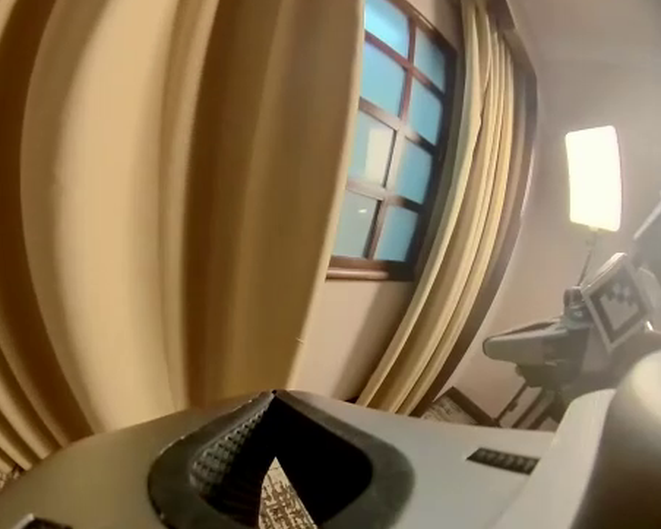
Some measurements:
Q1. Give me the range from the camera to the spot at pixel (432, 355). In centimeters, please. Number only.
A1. 118.0

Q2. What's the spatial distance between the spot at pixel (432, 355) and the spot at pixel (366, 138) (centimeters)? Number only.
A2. 112.7

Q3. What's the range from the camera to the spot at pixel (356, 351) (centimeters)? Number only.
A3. 106.4

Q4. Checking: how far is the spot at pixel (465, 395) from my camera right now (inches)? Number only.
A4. 62.8

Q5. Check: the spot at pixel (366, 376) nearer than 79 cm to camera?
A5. No

